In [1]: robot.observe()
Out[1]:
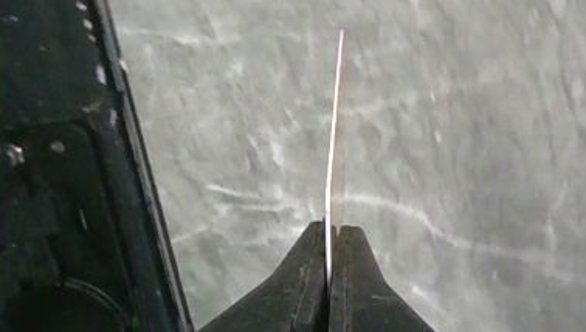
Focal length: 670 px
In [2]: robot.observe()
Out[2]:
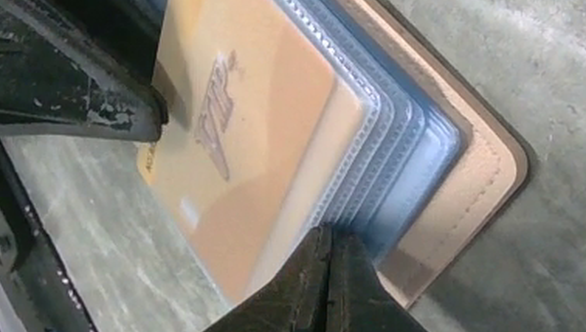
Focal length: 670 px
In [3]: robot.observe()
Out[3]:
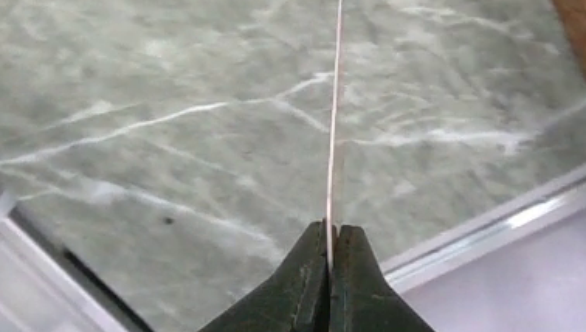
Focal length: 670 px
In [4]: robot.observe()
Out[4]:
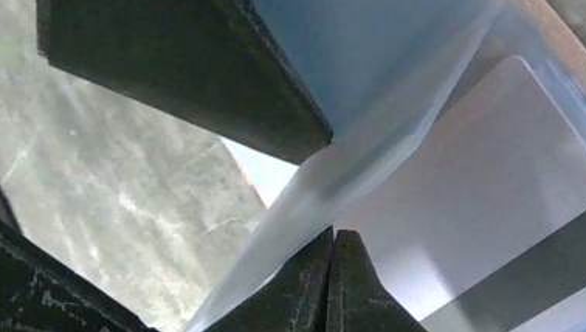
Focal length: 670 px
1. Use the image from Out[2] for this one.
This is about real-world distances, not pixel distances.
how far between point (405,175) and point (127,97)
About 75 mm
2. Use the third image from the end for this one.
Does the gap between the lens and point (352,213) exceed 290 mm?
Nope
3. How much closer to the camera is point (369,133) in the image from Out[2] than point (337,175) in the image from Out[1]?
179 mm
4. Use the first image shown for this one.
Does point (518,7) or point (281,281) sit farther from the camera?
Point (518,7)
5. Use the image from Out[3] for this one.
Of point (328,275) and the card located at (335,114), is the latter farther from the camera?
Yep
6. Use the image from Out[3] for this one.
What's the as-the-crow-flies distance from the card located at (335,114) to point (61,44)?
About 119 mm
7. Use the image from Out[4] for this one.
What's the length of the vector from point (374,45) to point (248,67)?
About 32 mm
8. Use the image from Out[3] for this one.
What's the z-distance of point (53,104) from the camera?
About 304 mm
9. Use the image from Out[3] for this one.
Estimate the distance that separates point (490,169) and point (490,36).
About 68 mm
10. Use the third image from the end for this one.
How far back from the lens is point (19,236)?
About 374 mm
